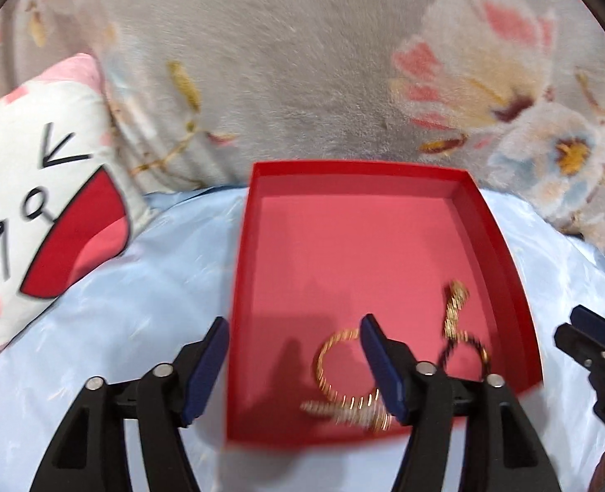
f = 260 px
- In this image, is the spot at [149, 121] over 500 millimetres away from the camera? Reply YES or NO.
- NO
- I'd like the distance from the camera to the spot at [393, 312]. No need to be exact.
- About 204 millimetres
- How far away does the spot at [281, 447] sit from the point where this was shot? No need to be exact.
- About 117 millimetres
